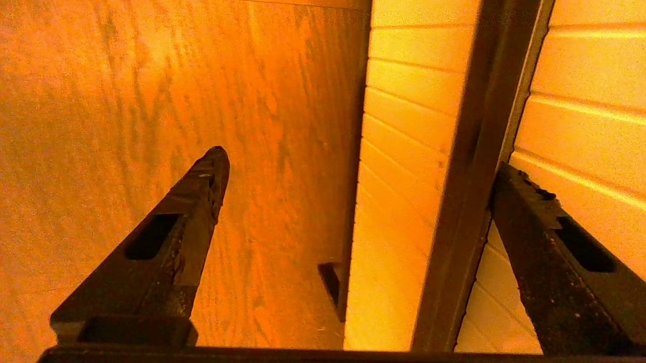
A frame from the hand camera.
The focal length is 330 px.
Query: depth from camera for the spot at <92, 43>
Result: 30.3 cm.
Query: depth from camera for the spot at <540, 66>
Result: 11.4 cm.
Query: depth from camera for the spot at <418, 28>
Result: 18.2 cm.
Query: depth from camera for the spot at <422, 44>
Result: 18.1 cm.
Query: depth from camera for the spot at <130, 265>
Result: 6.9 cm.
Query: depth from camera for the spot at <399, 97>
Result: 21.2 cm.
